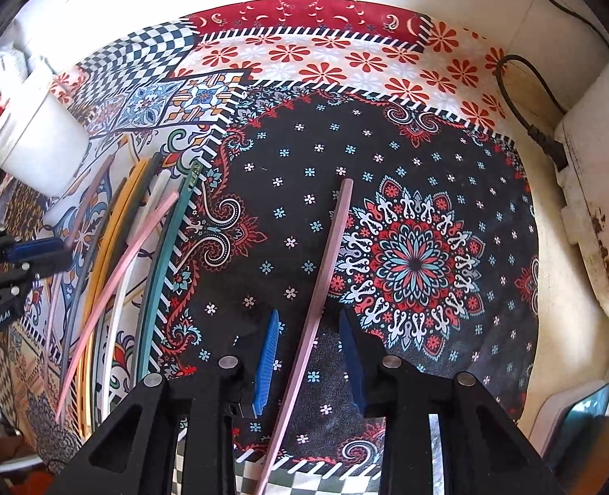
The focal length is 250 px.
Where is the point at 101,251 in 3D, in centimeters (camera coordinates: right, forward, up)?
(-14.2, 13.3, -0.2)

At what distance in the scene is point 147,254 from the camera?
0.445 feet

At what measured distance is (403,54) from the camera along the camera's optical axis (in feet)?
0.61

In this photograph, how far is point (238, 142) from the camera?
0.15m

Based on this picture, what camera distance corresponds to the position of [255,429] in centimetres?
10.8

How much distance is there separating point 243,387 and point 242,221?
94mm

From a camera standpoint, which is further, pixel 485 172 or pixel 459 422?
pixel 485 172

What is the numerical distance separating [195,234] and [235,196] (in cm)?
3.3

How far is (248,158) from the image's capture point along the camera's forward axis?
0.15 m

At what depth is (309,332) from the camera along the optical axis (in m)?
0.12

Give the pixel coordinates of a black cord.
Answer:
(509, 103)

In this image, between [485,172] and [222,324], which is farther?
[485,172]

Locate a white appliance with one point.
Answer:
[588,188]

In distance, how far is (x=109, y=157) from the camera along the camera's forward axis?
0.524ft

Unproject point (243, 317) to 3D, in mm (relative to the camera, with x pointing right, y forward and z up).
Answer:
(-32, 125, -37)

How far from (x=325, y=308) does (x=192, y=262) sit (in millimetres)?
79

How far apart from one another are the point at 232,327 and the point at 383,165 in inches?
5.15

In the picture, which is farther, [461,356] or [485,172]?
[485,172]

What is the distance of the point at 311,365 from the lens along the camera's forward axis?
0.385 ft
